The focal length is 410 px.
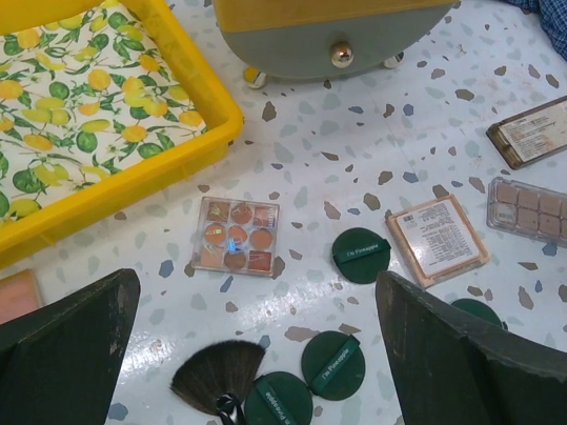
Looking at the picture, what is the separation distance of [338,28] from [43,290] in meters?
0.337

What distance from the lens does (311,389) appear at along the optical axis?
1.041ft

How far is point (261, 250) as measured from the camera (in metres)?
0.359

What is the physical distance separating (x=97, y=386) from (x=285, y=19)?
30.9 cm

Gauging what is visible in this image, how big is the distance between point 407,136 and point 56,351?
1.292 feet

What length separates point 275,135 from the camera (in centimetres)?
41.2

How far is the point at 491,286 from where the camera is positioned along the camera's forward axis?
1.210ft

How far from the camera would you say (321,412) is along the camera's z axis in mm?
317

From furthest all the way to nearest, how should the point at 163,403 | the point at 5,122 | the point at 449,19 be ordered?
the point at 449,19, the point at 5,122, the point at 163,403

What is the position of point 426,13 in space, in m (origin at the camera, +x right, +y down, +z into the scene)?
(0.133, -0.185, 0.379)

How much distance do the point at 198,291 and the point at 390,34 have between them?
0.977 feet

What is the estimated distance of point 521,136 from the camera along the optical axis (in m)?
0.422

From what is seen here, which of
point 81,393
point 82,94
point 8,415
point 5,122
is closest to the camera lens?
point 8,415

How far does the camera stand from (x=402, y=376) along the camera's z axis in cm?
12.0

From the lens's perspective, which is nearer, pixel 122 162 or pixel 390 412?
pixel 390 412

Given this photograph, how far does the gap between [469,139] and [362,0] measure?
0.186 metres

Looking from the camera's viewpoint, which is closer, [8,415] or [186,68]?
[8,415]

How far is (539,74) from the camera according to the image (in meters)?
0.473

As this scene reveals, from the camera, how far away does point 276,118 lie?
0.420 m

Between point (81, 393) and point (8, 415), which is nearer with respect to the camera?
point (8, 415)

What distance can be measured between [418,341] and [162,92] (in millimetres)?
360

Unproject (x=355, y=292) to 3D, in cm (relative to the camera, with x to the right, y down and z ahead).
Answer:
(6.2, 7.0, 35.6)

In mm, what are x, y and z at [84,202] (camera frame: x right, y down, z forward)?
(-150, -8, 306)
